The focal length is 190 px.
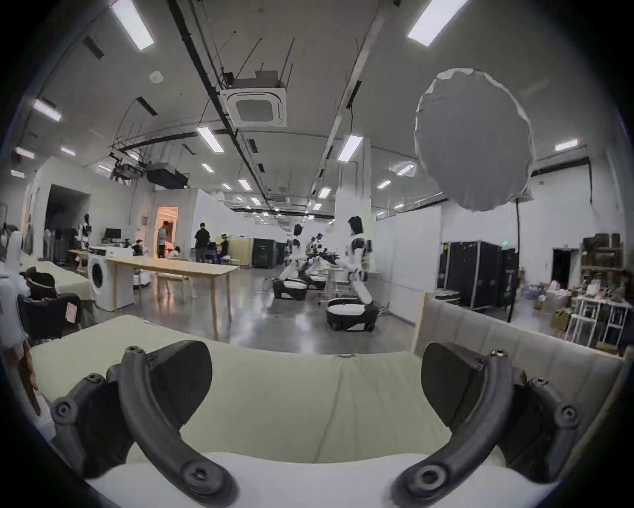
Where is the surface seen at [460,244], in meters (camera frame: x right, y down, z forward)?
(3.120, -0.208, 3.293)

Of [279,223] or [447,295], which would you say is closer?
[447,295]

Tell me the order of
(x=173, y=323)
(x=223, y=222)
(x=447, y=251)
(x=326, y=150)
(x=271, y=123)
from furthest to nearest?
(x=223, y=222), (x=326, y=150), (x=447, y=251), (x=271, y=123), (x=173, y=323)

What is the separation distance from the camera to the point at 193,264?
2.04 m

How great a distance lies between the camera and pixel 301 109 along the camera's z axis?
4441 millimetres

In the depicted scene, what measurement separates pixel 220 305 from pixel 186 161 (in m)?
7.34

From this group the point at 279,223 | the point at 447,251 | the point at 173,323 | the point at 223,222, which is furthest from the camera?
the point at 279,223

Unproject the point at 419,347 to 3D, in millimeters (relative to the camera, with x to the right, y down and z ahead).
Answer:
(595, 543, 897)

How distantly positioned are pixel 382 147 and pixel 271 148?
14.400 ft

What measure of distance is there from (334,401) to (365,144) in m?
7.03

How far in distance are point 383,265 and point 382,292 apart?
0.53m

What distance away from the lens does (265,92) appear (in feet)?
6.58

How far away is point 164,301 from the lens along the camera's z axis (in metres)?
2.43

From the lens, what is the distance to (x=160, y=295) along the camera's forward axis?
8.646 ft

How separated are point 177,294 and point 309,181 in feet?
25.19

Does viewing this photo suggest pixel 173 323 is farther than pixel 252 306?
No

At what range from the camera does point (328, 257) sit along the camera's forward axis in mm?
2289

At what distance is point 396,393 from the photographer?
1.938ft

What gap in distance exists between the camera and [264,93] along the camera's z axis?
6.645 ft

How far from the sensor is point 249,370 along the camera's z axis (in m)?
0.71

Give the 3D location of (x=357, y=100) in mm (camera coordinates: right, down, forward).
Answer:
(1093, -4156, 3895)

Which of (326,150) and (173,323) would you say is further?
(326,150)

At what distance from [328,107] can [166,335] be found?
5918 mm
